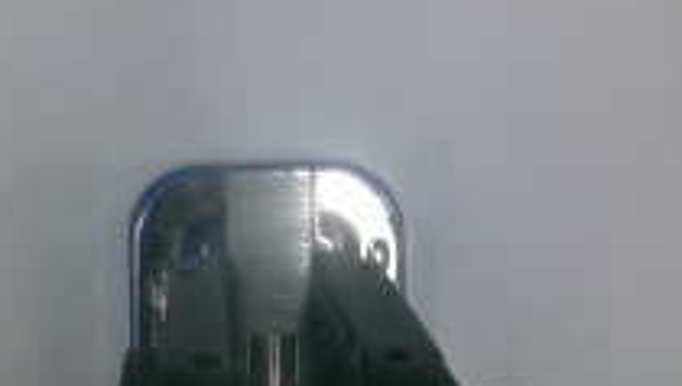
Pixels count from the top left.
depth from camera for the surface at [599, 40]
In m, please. 0.167 metres.
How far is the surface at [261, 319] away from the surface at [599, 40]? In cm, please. 10.7 centimetres.
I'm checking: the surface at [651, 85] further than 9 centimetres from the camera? Yes.
